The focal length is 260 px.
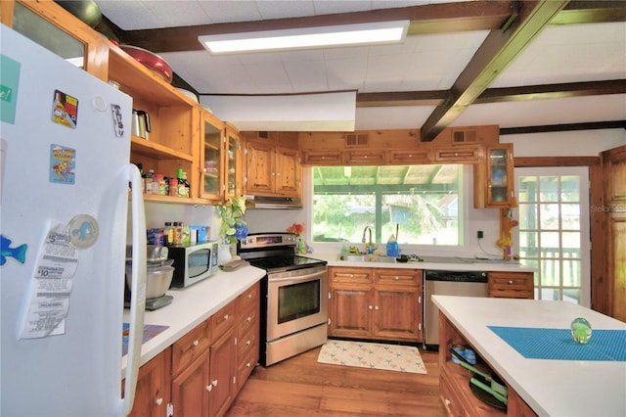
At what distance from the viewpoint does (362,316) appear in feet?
9.67

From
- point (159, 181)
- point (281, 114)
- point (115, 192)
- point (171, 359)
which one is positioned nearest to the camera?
point (115, 192)

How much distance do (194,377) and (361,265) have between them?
199cm

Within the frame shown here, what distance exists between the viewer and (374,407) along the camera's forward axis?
1.93 metres

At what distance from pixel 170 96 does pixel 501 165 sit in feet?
11.5

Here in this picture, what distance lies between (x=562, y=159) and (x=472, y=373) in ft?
10.4

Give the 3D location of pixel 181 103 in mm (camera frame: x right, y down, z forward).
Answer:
(-962, -769, 1883)

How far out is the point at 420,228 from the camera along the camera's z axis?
11.5 ft

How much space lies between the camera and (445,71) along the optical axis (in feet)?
6.53

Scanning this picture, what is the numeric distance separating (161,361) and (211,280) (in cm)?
92

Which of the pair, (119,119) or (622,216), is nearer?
(119,119)

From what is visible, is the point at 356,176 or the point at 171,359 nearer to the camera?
the point at 171,359

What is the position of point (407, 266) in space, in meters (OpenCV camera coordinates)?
(1.05, 0.65, 2.87)

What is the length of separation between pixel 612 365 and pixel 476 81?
1.69 meters

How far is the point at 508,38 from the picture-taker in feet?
4.52

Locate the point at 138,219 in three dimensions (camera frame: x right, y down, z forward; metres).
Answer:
(-0.51, 0.03, 0.75)

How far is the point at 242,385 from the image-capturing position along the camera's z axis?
80.0 inches

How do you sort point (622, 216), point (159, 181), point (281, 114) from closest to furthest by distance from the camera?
point (159, 181)
point (281, 114)
point (622, 216)

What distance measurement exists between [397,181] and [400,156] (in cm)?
44

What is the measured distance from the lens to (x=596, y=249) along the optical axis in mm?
3121

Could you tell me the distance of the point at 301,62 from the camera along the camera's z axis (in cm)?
190

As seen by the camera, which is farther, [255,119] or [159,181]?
[255,119]

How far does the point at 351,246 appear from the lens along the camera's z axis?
3.57 metres
